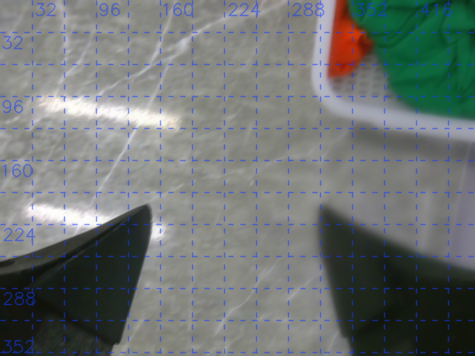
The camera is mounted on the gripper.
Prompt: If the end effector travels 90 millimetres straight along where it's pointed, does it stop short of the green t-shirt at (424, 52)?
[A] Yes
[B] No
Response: A

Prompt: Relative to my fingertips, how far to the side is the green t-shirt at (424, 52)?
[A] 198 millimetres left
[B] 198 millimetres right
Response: B

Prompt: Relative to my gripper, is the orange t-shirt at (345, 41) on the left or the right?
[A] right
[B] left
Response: A

